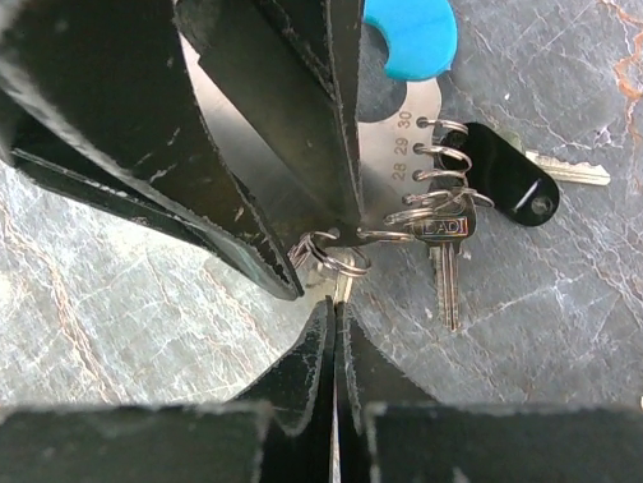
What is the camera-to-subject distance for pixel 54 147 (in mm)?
105

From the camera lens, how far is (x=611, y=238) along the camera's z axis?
17.9 cm

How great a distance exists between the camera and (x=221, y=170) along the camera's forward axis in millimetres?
98

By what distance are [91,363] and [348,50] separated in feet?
0.525

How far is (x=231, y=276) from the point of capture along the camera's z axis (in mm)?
195

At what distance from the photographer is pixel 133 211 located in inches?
5.22

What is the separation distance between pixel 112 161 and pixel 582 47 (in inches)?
7.20

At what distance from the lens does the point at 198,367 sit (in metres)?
0.194

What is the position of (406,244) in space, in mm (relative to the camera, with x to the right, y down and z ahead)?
(32, 1, 188)

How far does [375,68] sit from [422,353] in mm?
111

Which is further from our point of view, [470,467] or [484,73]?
[484,73]

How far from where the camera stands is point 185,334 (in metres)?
0.196

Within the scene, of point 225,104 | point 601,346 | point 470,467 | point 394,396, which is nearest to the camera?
point 470,467

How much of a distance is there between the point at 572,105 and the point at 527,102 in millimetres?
17

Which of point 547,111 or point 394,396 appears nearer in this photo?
point 394,396

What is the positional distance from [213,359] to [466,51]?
0.505 ft

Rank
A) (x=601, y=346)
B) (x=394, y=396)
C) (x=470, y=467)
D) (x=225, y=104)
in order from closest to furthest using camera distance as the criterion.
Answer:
(x=470, y=467)
(x=394, y=396)
(x=601, y=346)
(x=225, y=104)

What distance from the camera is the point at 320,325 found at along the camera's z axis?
0.413ft

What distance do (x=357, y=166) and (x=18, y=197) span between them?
15.1cm

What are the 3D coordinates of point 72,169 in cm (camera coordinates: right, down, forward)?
(-5.4, -1.6, 11.1)

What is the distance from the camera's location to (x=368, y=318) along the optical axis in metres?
0.187

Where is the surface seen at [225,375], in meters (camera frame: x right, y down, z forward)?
(-0.037, 0.051, 0.193)
